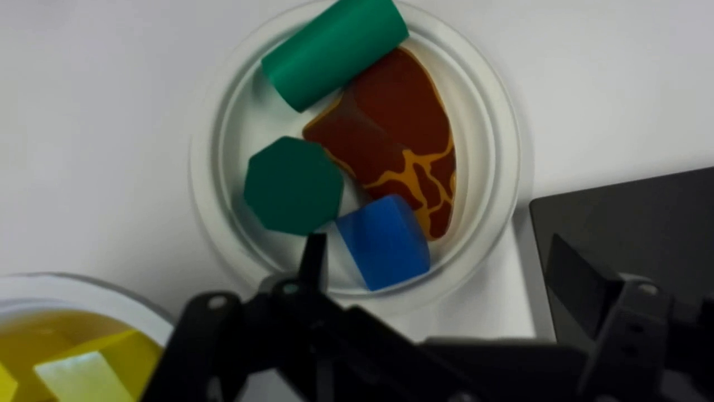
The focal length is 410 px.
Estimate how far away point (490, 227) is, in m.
0.191
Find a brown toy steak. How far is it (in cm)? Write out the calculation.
Pixel: (402, 111)
Endpoints: (348, 86), (455, 185)
Size in pixels = sqrt((455 - 348)**2 + (185 - 86)**2) = 146 px
Actual size ~ 6.8 cm
Distance from the camera = focal length * actual size / size in pixels = 410 * 6.8 / 146 = 19.1 cm
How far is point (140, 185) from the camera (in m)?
0.198
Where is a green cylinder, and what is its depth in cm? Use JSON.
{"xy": [334, 53], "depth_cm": 16.8}
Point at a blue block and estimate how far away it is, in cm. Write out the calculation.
Pixel: (385, 243)
Endpoints: (367, 204), (404, 282)
Size in pixels = sqrt((404 - 367)**2 + (282 - 204)**2) = 86 px
Actual size ~ 3.6 cm
Distance from the camera = focal length * actual size / size in pixels = 410 * 3.6 / 86 = 17.2 cm
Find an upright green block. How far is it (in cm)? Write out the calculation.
Pixel: (294, 185)
Endpoints: (245, 177), (342, 195)
Size in pixels = sqrt((342 - 245)**2 + (195 - 177)**2) = 99 px
Actual size ~ 4.0 cm
Distance from the camera = focal length * actual size / size in pixels = 410 * 4.0 / 99 = 16.6 cm
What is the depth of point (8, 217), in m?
0.196
